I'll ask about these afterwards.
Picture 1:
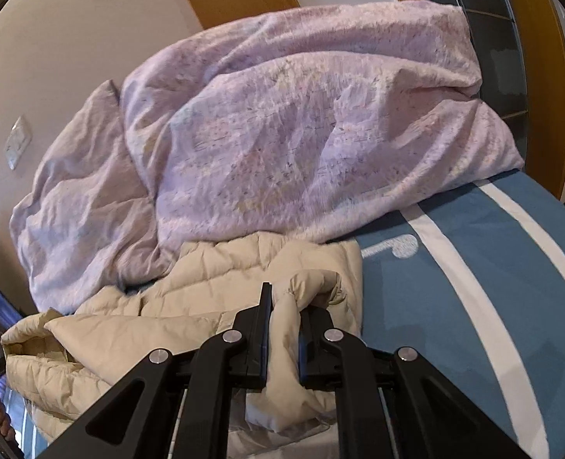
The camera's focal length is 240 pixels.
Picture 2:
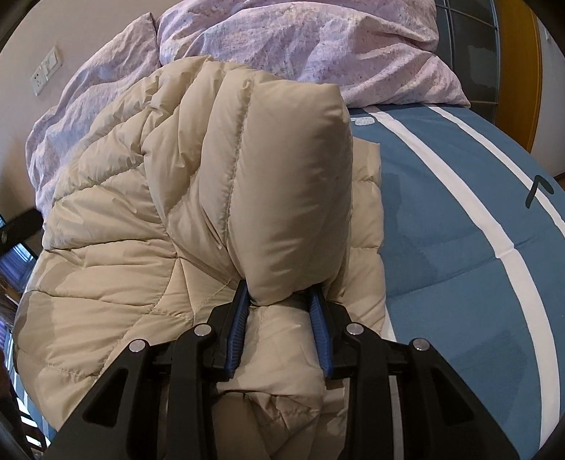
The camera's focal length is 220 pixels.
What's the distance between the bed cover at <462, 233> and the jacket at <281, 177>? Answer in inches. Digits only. 6.1
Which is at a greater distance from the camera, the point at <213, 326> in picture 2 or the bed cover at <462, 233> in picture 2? bed cover at <462, 233> in picture 2
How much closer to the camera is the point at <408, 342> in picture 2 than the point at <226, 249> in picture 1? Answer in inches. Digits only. 7.5
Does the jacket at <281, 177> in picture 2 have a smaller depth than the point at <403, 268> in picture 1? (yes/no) yes
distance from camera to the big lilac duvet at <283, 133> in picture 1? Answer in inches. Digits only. 9.1
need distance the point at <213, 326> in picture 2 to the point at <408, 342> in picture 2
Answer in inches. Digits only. 4.1
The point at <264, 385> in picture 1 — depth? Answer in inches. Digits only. 2.6
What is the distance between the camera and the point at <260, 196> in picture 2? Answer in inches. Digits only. 3.3
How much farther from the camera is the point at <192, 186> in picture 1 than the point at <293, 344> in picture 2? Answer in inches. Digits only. 7.6
